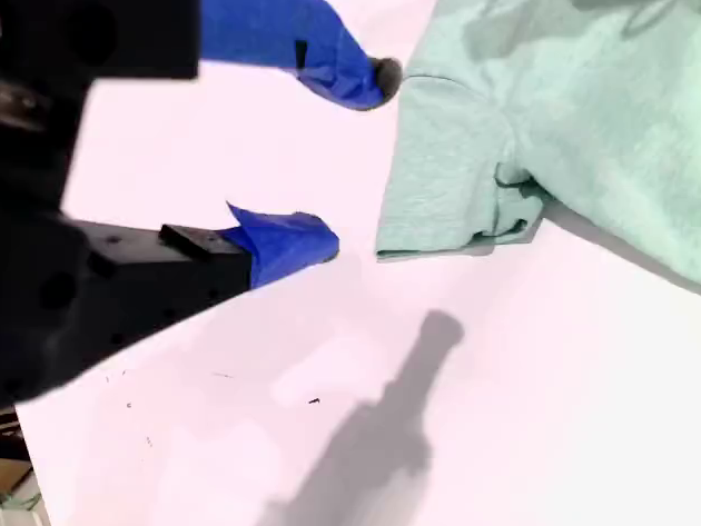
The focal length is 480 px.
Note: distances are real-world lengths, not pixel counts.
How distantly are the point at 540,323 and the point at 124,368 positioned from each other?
18.4 centimetres

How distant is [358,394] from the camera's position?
15.5cm

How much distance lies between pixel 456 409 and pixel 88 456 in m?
0.166

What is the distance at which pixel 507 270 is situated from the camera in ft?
0.474

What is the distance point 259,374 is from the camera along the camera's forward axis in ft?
0.599

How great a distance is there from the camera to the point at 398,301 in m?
0.161

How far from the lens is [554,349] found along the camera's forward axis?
0.419 ft

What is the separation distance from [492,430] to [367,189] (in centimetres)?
11.0

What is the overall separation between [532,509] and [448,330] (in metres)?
0.053

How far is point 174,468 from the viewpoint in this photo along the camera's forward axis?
186 millimetres

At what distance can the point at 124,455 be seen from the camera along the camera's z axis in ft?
0.667

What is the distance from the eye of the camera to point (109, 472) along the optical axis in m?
0.203

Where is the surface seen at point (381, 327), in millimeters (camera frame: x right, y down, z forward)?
(10, 24, 161)

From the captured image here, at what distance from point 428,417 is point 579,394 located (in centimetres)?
4.1

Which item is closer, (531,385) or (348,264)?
(531,385)

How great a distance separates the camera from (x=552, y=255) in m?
0.139

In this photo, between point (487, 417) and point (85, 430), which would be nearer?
point (487, 417)

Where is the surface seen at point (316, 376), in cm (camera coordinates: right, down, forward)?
(-1.2, 4.3, 16.7)

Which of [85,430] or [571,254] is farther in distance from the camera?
[85,430]

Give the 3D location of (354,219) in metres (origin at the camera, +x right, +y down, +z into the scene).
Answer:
(0.002, -0.019, 0.191)

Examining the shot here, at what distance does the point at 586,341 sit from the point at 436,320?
0.043 m
